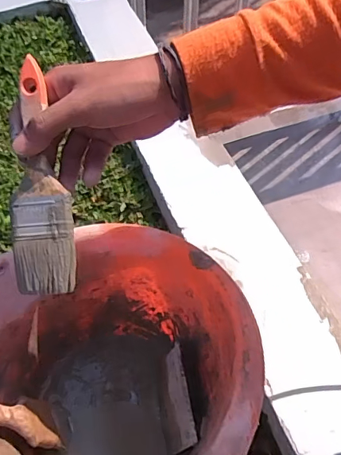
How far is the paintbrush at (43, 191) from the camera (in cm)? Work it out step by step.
Edge pixels: (29, 54), (45, 296)
True span across the line of sight: about 18.6 cm
Apparent span = sqrt((45 - 29)^2 + (296 - 54)^2) = 243 px
Focal length: about 440 px
Depth = focal length * true span / apparent span = 440 * 18.6 / 243 = 33.7 cm
